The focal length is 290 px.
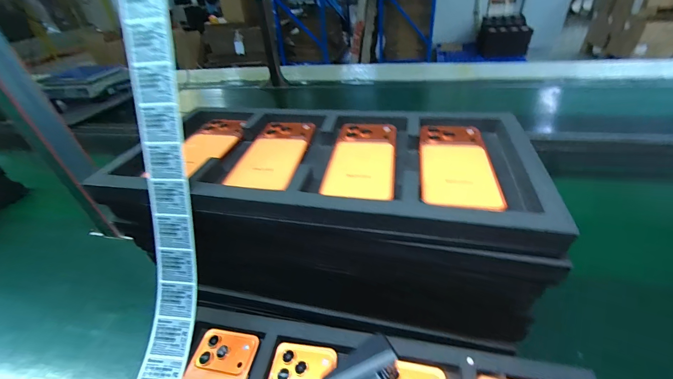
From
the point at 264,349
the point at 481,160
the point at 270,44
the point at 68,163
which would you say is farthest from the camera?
the point at 270,44

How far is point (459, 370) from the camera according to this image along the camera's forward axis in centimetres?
32.6

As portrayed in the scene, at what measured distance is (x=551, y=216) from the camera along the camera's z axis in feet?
0.77

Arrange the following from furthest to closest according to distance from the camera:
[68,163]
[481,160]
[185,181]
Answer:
[68,163] → [481,160] → [185,181]

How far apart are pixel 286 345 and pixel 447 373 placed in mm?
191

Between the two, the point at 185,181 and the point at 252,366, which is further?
the point at 252,366

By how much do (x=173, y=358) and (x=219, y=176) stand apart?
7.62 inches

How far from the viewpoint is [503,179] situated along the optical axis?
31.4 centimetres

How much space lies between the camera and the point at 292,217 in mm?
276

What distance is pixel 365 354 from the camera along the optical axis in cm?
26.2

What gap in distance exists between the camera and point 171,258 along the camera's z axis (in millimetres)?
313

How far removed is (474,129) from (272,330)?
0.36 meters

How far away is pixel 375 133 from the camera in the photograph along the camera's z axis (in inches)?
15.41

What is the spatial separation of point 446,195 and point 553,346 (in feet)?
4.90

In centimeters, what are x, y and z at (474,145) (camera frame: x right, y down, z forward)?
(16.8, -5.4, 35.3)

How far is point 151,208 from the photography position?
30.5 cm

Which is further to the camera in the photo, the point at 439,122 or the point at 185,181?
the point at 439,122

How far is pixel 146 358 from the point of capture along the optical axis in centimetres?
29.6

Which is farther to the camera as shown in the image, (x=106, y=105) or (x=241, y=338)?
(x=106, y=105)

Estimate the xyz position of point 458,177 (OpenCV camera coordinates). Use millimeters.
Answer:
(127, -13, 305)

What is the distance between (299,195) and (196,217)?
0.11m

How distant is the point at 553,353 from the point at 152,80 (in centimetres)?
173.4

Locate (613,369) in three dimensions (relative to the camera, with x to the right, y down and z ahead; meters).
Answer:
(1.141, 0.741, 1.199)
